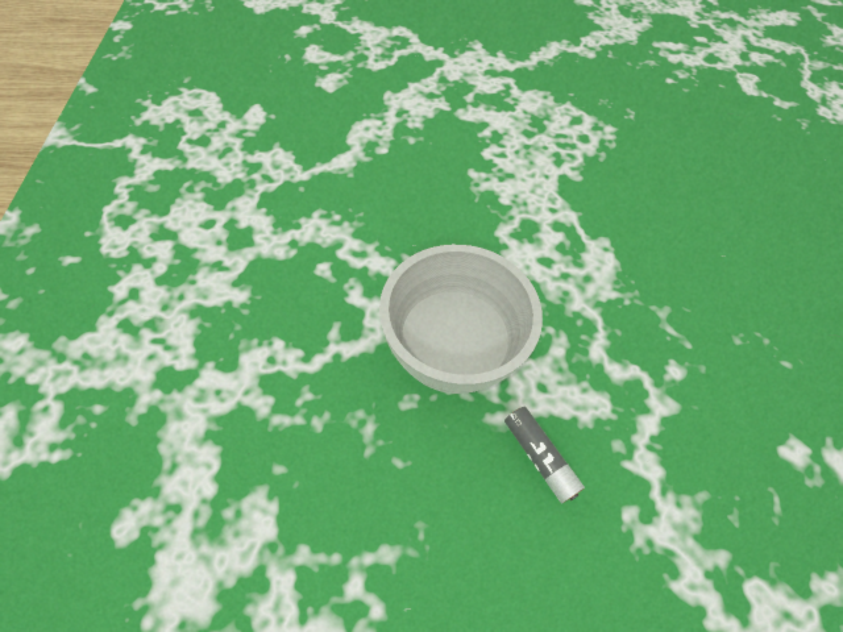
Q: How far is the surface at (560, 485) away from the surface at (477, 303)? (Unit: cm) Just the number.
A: 11.4
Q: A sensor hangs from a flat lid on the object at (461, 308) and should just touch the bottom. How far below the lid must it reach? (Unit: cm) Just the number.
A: 3.1
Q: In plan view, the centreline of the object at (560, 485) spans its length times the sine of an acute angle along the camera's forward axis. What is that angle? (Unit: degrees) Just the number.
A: 59
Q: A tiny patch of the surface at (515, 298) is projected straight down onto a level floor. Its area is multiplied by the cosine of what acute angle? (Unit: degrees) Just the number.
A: 77
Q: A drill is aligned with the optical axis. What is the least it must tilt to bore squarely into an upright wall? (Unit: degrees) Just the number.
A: 59
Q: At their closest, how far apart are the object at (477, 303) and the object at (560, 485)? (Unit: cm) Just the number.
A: 1.7
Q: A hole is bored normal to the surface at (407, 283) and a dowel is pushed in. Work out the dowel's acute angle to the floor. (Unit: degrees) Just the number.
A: 12
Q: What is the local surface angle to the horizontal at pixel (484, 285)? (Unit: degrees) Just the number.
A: 73
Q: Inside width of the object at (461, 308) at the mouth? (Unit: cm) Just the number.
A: 7.8
